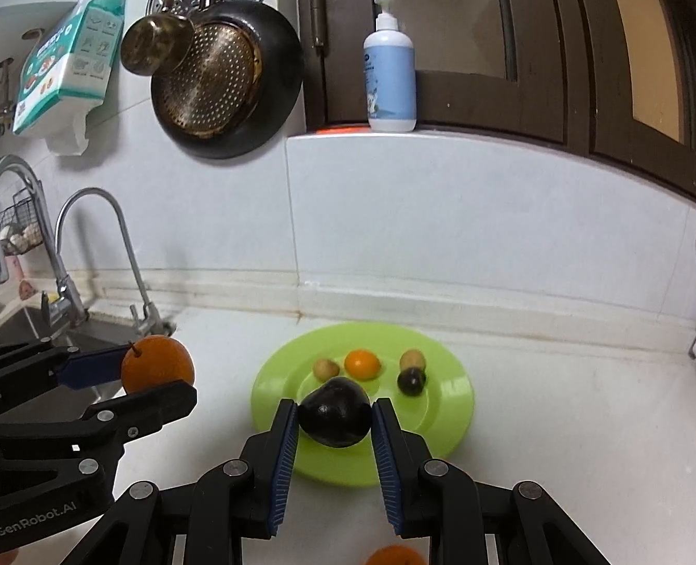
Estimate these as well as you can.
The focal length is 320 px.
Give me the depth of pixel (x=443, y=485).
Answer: The depth is 6.2 centimeters.
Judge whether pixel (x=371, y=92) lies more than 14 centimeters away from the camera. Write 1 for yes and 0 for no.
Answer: 1
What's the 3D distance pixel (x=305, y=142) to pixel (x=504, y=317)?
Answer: My estimate is 33.4 centimeters.
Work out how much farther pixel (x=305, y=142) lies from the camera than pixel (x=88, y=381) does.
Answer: 24.3 centimeters, approximately.
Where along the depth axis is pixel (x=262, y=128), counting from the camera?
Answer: It's about 33.7 centimeters away.
